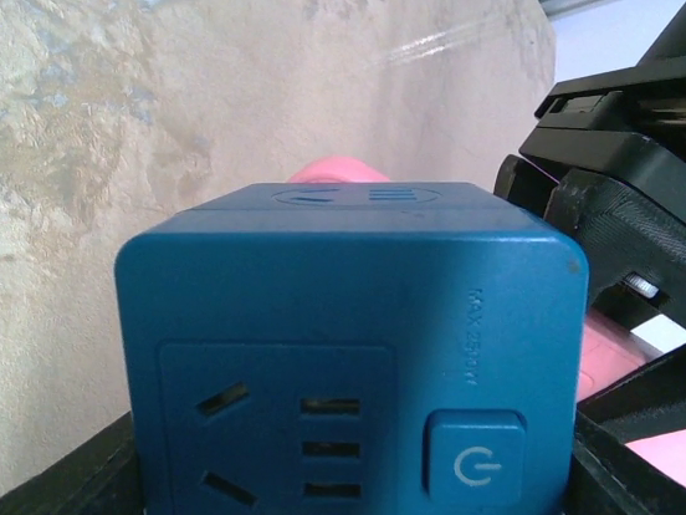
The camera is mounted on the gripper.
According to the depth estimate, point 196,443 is 7cm from the camera.
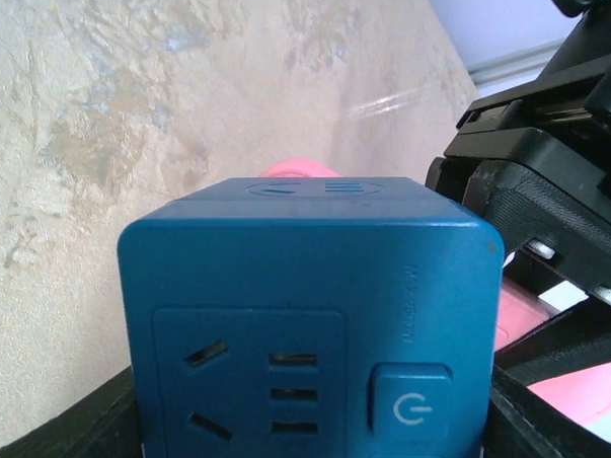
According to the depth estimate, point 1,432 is 16cm from the camera.
